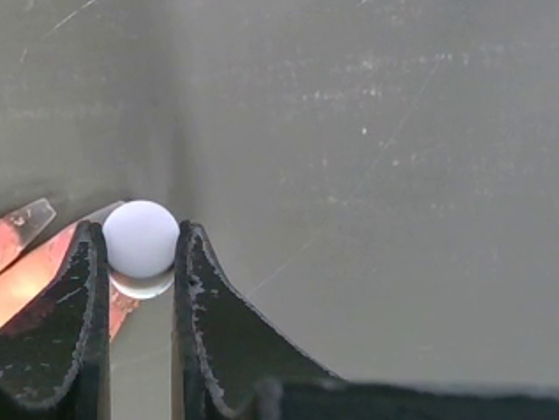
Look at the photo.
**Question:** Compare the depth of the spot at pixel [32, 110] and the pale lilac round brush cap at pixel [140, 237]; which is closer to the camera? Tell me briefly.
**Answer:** Looks like the pale lilac round brush cap at pixel [140, 237].

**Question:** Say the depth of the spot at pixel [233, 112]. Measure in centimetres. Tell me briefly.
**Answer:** Estimated at 16.9 cm.

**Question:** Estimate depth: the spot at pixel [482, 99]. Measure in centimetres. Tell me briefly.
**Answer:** Maybe 17.3 cm.

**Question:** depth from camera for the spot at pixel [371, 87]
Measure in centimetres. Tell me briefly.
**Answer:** It's roughly 17.0 cm from the lens.

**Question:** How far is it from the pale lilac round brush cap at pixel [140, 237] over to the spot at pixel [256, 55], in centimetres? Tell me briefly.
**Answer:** Estimated: 6.0 cm.

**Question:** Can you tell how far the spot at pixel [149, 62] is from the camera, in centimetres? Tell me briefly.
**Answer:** 16.3 cm.

